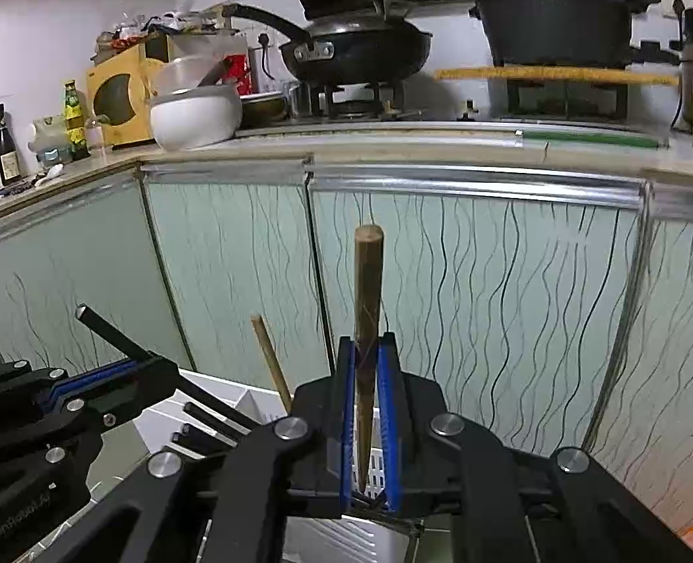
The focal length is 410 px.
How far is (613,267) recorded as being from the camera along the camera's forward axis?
1.306ft

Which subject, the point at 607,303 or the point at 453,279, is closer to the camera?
the point at 607,303

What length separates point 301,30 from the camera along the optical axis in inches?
23.45

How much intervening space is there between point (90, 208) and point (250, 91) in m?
0.684

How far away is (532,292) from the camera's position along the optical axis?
46.7 cm

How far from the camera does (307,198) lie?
0.581m

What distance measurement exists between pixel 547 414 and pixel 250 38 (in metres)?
1.321

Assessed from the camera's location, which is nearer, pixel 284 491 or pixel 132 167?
pixel 284 491

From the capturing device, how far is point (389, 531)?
0.725ft

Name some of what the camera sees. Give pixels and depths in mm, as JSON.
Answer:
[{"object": "brown wooden chopstick", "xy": [366, 305], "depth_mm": 107}]

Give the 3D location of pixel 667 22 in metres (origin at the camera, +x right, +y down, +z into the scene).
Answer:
(0.740, -0.581, 0.562)

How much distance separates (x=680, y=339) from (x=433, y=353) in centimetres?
35.5

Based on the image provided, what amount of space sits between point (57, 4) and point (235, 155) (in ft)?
3.476

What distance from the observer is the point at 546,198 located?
409 mm

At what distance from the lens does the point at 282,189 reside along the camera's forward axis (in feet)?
1.956

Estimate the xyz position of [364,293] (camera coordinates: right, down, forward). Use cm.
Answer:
(0.5, 0.3, 10.4)

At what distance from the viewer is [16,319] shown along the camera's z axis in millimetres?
576

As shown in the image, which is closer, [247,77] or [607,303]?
[607,303]
